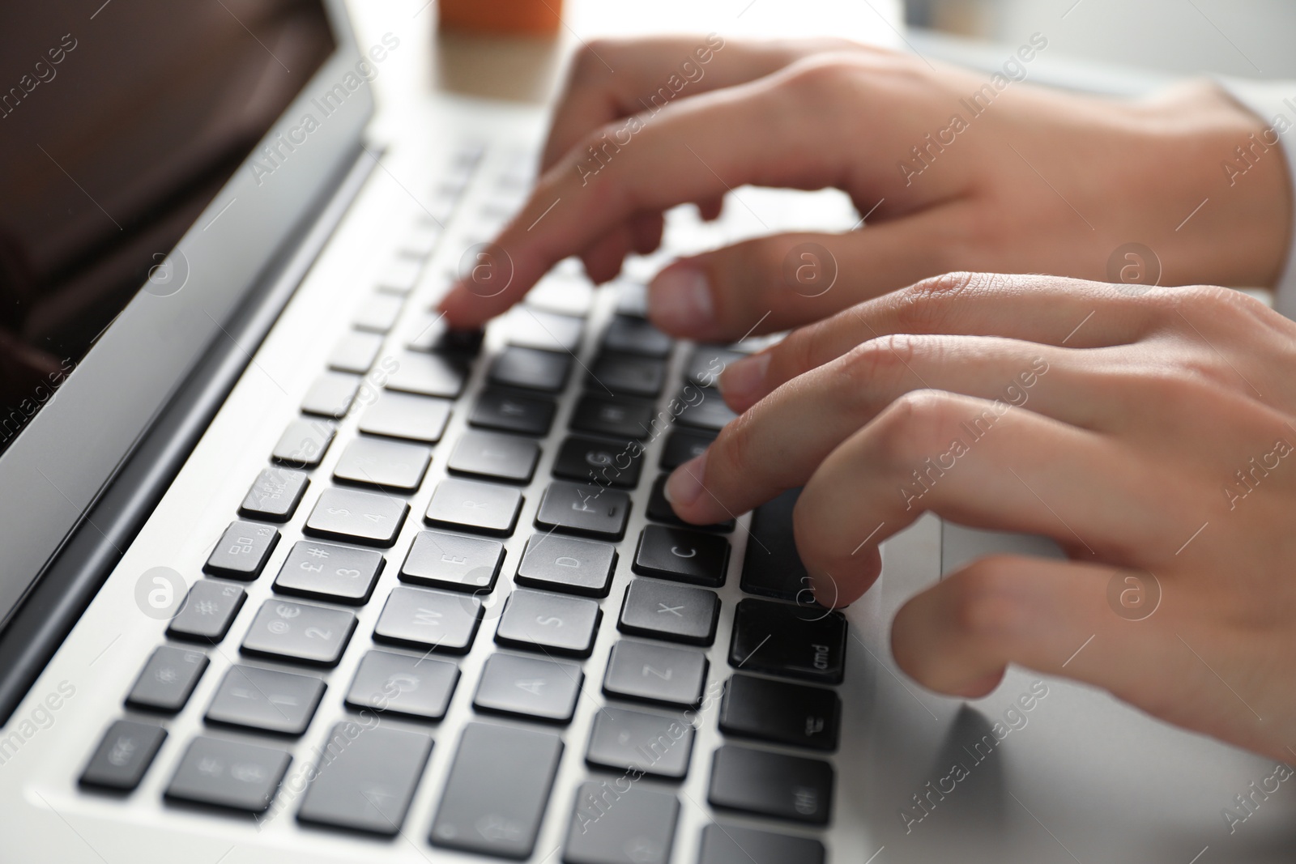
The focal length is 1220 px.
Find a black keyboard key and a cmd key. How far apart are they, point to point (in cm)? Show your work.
Black keyboard key: pixel (366, 779), depth ≈ 16.0 cm
Cmd key: pixel (788, 640), depth ≈ 17.9 cm
Difference in the image plane ≈ 6.0 cm
Depth difference = 17.9 - 16.0 = 1.9 cm
Distance = √(difference in the image plane² + depth difference²) = √(6.0² + 1.9²) = 6.3 cm
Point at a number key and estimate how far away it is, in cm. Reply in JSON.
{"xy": [300, 632], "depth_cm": 17.5}
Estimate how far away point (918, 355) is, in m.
0.18
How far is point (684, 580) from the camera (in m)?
0.19
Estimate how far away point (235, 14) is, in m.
0.23
